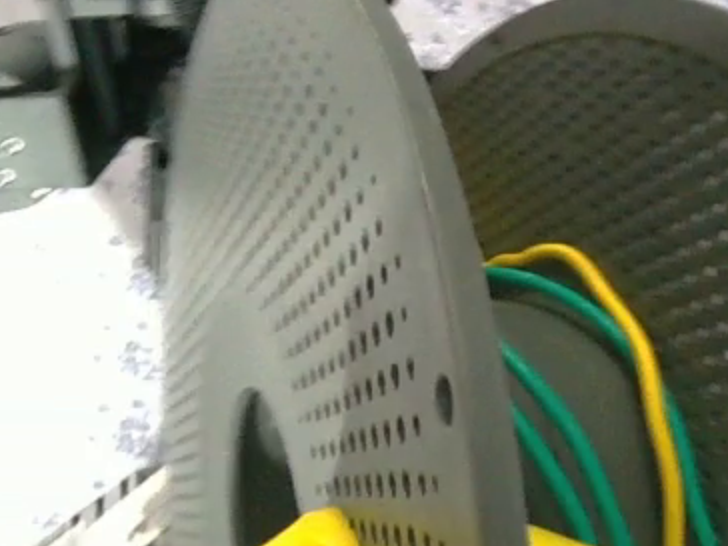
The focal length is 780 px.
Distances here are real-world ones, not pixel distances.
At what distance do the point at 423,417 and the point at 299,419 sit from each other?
0.046 meters

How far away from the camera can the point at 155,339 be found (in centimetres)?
81.0

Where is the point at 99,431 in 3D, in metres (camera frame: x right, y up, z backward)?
(-0.268, -0.161, -0.825)

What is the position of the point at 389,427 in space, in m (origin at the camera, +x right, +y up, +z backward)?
(0.003, -0.016, -0.080)

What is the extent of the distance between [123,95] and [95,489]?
0.640 m

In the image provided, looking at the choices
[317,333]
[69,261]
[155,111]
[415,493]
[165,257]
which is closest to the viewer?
[415,493]

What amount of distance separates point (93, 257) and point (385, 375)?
28.98 inches

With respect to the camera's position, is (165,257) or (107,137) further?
(107,137)

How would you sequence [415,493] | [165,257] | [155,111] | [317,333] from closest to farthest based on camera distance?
[415,493] < [317,333] < [165,257] < [155,111]

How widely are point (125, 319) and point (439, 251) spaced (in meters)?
0.768

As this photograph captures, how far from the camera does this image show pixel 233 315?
0.151m

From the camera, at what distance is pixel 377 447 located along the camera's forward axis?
0.272 feet

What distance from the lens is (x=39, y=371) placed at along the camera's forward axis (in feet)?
2.586

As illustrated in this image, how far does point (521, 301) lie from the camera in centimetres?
17.2

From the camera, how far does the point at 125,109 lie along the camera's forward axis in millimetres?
308

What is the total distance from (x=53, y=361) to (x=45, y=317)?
0.046 metres

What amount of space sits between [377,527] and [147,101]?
0.835ft

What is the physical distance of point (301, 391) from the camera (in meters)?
0.112

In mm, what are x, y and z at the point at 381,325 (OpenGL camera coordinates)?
(2, -5, -81)

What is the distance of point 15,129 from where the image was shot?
0.280 meters

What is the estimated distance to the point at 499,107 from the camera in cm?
18.9

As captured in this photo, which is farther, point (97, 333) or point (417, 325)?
point (97, 333)

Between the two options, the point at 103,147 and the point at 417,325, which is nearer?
the point at 417,325
